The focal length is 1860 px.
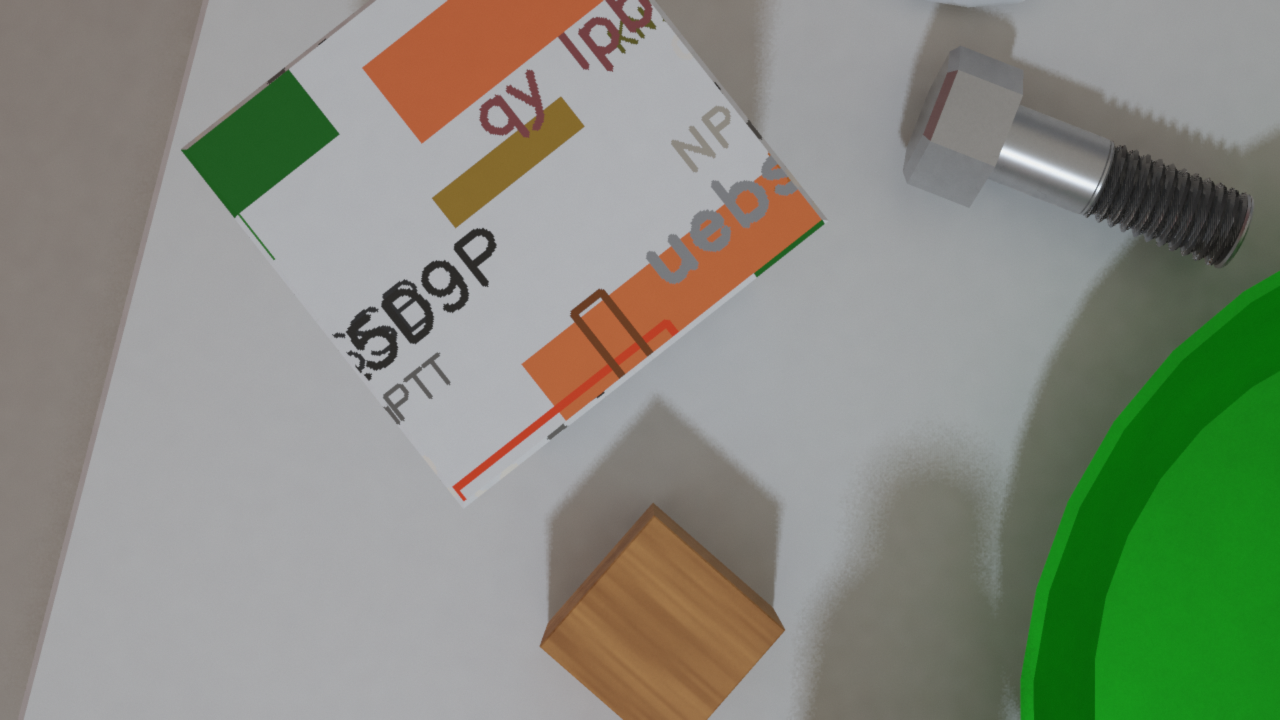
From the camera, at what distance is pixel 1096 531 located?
17.23 inches

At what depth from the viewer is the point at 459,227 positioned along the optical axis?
0.27 metres

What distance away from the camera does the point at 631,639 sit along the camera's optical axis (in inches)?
16.76

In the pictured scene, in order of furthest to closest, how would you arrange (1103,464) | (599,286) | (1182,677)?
1. (1182,677)
2. (1103,464)
3. (599,286)

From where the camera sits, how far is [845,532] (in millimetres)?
466

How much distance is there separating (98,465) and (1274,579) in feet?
0.97

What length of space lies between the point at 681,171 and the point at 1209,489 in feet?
0.79

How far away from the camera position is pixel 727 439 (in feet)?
1.53

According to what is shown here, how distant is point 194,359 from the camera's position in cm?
46.6

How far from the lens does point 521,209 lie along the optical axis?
0.27 meters

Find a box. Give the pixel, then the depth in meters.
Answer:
(502,208), 0.273 meters

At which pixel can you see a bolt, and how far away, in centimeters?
(1061, 164), 44.1 centimeters

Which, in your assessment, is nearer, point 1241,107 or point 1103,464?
point 1103,464

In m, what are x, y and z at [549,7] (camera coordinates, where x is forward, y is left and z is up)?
(0.273, 0.013, 0.052)

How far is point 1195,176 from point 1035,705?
134 mm

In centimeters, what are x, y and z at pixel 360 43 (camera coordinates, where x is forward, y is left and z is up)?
(27.3, 4.1, 4.7)

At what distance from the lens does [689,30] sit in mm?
466

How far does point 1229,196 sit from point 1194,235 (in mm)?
13

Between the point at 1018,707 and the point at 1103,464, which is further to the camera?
the point at 1018,707
